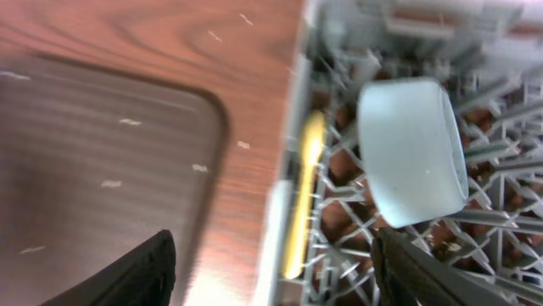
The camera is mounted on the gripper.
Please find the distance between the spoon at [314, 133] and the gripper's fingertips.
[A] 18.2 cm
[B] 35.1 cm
A
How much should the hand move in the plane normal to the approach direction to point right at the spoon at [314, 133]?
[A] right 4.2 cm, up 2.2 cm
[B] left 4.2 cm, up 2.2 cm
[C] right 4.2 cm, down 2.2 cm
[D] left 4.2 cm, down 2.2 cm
C
